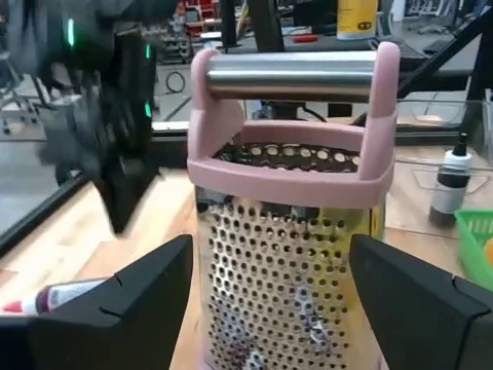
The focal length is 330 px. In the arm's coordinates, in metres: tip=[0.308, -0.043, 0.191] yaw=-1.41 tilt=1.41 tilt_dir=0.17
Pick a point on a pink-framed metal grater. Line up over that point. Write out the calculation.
Pink-framed metal grater: at (292, 206)
Going straight down, the gripper lands: below the image
Error right in the image ~ 0.014 m
Error up in the image ~ 0.059 m
Image right, in the arm's axes = (cos(yaw), sin(yaw)) = (cos(-1.41), sin(-1.41)) = (0.160, -0.987)
Image up, in the arm's axes = (-sin(yaw), cos(yaw)) = (0.987, 0.160)
Move = error right * image right + error up * image up = 0.014 * (0.160, -0.987) + 0.059 * (0.987, 0.160) = (0.060, -0.004) m
Goal = tip + move = (0.308, -0.043) + (0.060, -0.004) = (0.368, -0.047) m
Distance to move = sqrt(0.060**2 + (-0.004)**2) = 0.060 m
Lined up before the move (within 0.02 m)? 0.060 >= 0.02, so no
